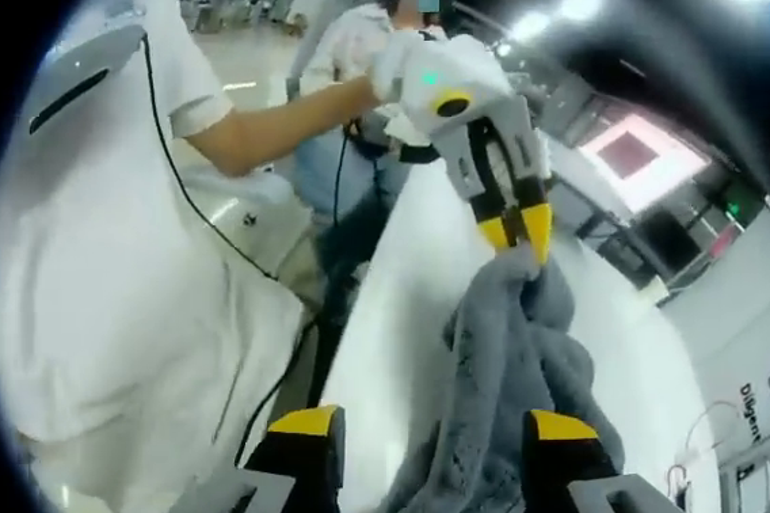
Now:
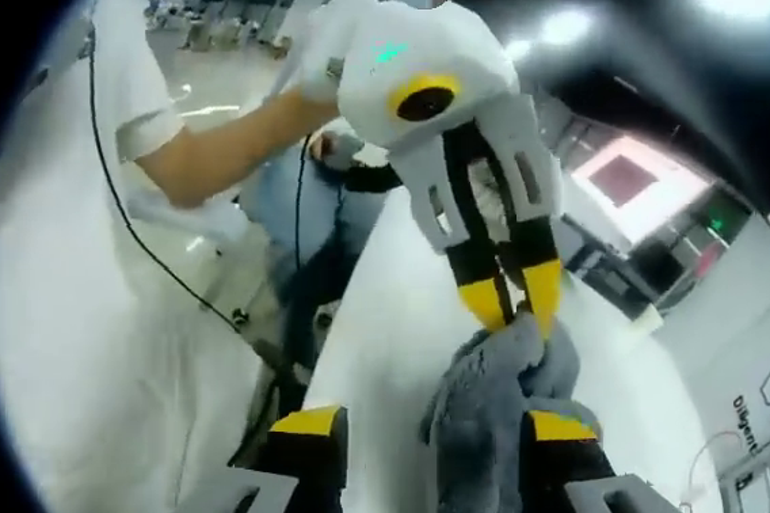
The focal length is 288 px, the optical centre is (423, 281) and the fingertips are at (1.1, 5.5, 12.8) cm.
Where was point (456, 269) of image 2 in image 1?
[476, 211]
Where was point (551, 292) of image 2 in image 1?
[543, 226]
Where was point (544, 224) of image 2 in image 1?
[534, 180]
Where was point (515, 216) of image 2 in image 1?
[515, 175]
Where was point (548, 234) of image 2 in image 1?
[537, 187]
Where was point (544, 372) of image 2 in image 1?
[542, 298]
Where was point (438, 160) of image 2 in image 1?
[464, 141]
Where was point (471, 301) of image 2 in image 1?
[486, 233]
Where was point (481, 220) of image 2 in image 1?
[493, 179]
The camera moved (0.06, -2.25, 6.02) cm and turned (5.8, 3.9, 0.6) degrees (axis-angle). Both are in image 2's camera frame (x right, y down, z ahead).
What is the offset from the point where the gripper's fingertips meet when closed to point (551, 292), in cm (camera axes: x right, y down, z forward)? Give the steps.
In image 1: (543, 226)
Lens distortion: small
Without the rotation = (543, 226) rotated by (-5.8, -3.9, -0.6) degrees = (519, 256)
Shift in y = 256 − 292 = -36 px
Pixels from centre = 256 − 281 = -25 px
Depth = (focal length × move down − pixels from centre × move ahead) ÷ shift = (288 × (-2.25) − (-25) × 6.02) ÷ (-36) = (-648 − (-150.5)) ÷ (-36) = -497.5 ÷ (-36) = 13.8 cm
Right of the camera ≈ 6.6 cm
Down from the camera ≈ 0.6 cm
Offset = (right, down, depth) − fingertips = (6.6, 0.6, 13.8) − (1.1, 5.5, 12.8) = (5.5, -4.9, 1.0) cm
Between the fingers? no
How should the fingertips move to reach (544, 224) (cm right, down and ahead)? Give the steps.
In image 1: (534, 180)
Lens distortion: too large to triangulate
Estimated depth ≈ 13.7 cm
Right of the camera ≈ 6.2 cm
Down from the camera ≈ -2.9 cm
Offset = (right, down, depth) − fingertips = (6.2, -2.9, 13.7) − (1.1, 5.5, 12.8) = (5.1, -8.4, 0.9) cm
Between the fingers? no
